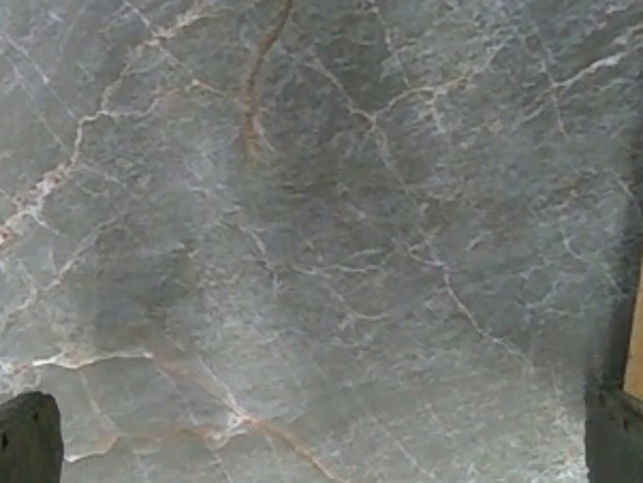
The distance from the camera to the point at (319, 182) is 14.5 cm.
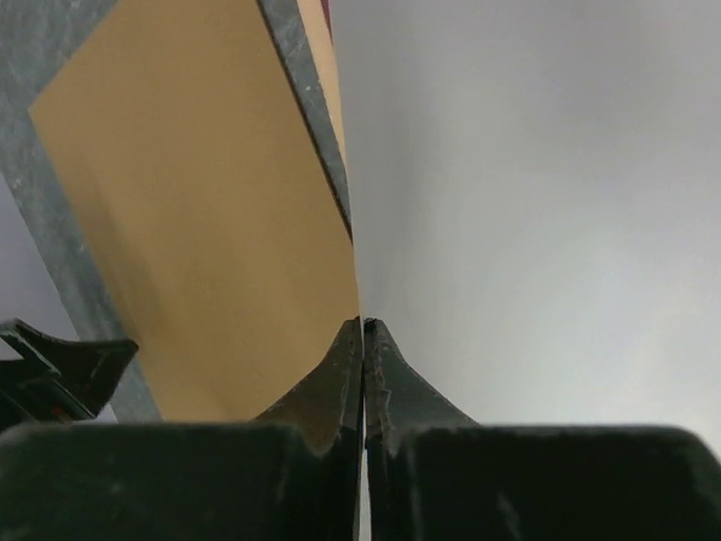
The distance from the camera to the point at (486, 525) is 3.0 cm.
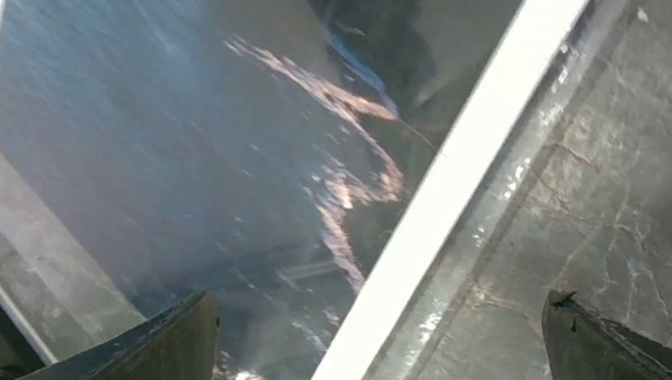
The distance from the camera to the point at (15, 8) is 33.7 cm.
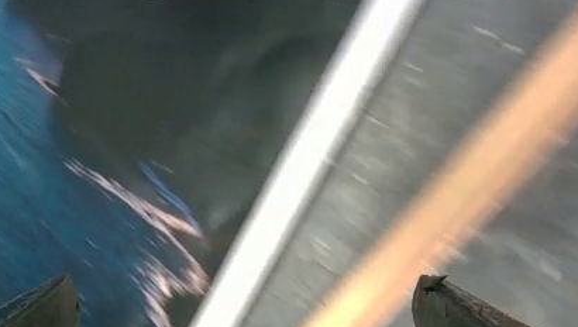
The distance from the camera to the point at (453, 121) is 22.7 cm.
